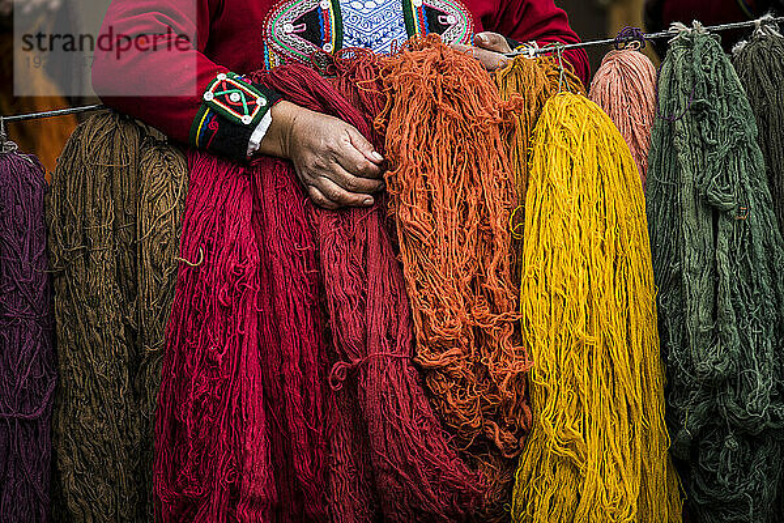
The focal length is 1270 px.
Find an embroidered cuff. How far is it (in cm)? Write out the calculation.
Position in the image: (231, 115)
Opposite edges: (204, 148), (256, 84)
Size in pixels = sqrt((256 - 204)^2 + (148 - 84)^2) = 82 px
Actual size: about 9.6 cm
Depth = focal length * actual size / size in pixels = 1270 * 9.6 / 82 = 148.7 cm
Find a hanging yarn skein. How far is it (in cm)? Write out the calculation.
Position in the image: (459, 247)
Opposite edges: (427, 39), (498, 510)
Size in pixels = sqrt((498 - 427)^2 + (510 - 39)^2) = 476 px
Actual size: about 52.1 cm
Depth = focal length * actual size / size in pixels = 1270 * 52.1 / 476 = 139.0 cm
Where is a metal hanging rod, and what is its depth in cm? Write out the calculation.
Position in the image: (642, 35)
Opposite edges: (506, 54), (783, 20)
Size in pixels = sqrt((783 - 506)^2 + (54 - 20)^2) = 279 px
Actual size: about 33.1 cm
Depth = focal length * actual size / size in pixels = 1270 * 33.1 / 279 = 150.7 cm
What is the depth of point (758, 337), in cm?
134.8
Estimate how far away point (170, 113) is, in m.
1.469
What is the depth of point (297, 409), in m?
1.379
